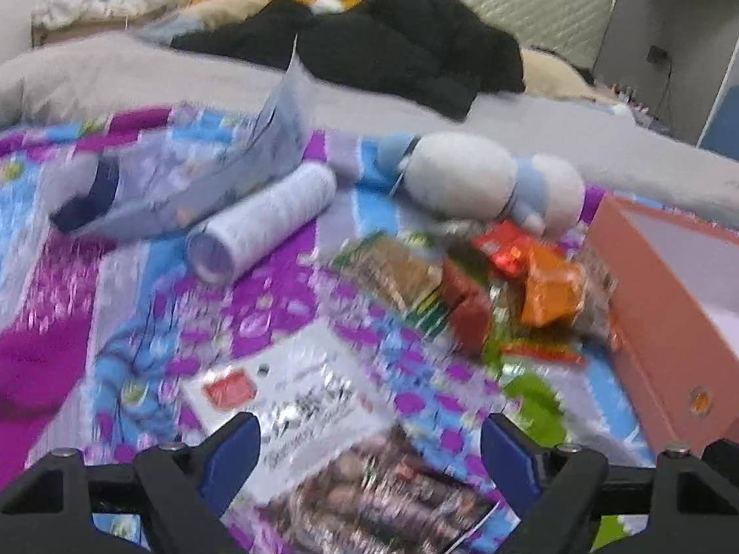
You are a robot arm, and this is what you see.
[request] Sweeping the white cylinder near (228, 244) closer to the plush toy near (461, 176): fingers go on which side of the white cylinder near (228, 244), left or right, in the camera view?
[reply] left
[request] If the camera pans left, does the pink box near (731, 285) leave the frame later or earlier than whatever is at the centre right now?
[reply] earlier
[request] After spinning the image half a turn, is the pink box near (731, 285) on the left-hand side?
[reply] yes
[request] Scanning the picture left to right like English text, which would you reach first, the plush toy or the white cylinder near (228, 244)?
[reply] the white cylinder
